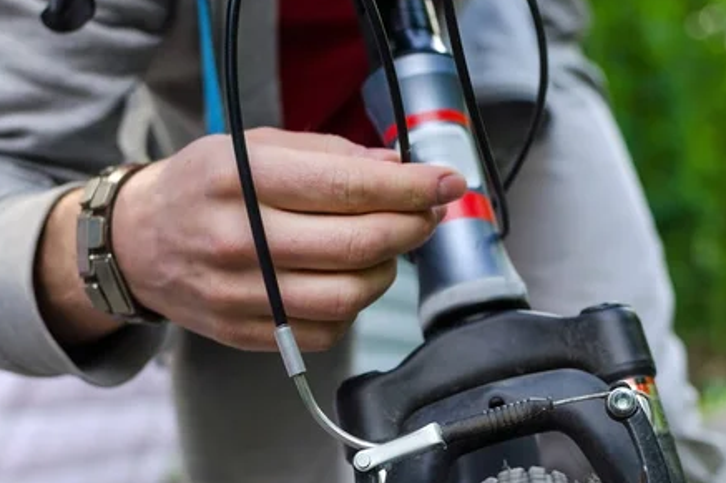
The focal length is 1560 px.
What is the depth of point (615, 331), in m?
0.625
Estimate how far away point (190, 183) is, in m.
0.636
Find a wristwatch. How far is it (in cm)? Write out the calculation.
Location: (102, 249)
Opposite edges: (97, 176), (117, 317)
Apparent size = √((117 - 97)² + (317 - 176)²) = 142 px
Real size ≈ 6.2 cm
Distance = focal length · real size / apparent size = 1560 · 6.2 / 142 = 68.1 cm
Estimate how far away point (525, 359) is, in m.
0.623
